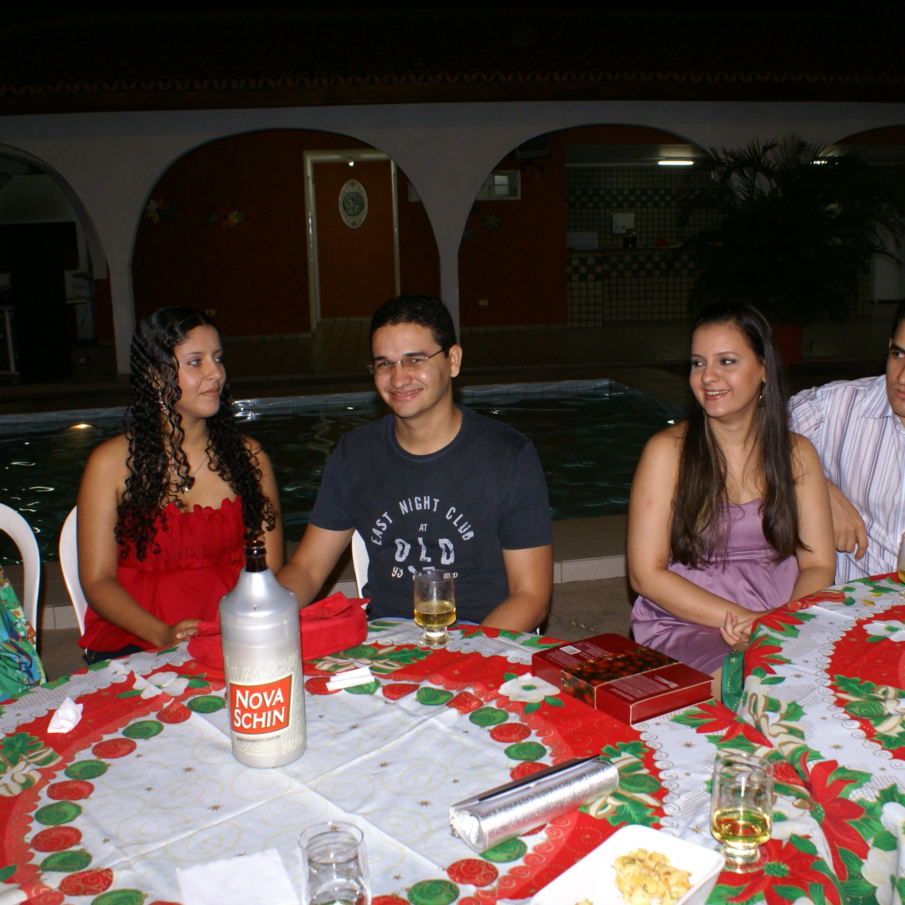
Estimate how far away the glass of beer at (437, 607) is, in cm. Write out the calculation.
Endpoints: (433, 568), (435, 645)
True size ≈ 12.6 cm
Size in pixels = sqrt((435 - 433)^2 + (645 - 568)^2) = 77 px
Focal length ≈ 1070 px
Distance from the camera = focal length * true size / size in pixels = 1070 * 12.6 / 77 = 175.1 cm
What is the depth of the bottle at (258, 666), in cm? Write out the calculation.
Endpoints: (256, 540), (271, 767)
True size ≈ 29.2 cm
Size in pixels = sqrt((271 - 256)^2 + (767 - 540)^2) = 227 px
Distance from the camera = focal length * true size / size in pixels = 1070 * 29.2 / 227 = 137.6 cm
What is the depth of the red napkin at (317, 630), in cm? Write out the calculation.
Endpoints: (189, 653), (366, 614)
True size ≈ 30.5 cm
Size in pixels = sqrt((366 - 189)^2 + (653 - 614)^2) = 181 px
Distance from the camera = focal length * true size / size in pixels = 1070 * 30.5 / 181 = 180.3 cm
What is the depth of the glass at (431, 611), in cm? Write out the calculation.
Endpoints: (433, 568), (436, 645)
True size ≈ 12.6 cm
Size in pixels = sqrt((436 - 433)^2 + (645 - 568)^2) = 77 px
Distance from the camera = focal length * true size / size in pixels = 1070 * 12.6 / 77 = 175.1 cm
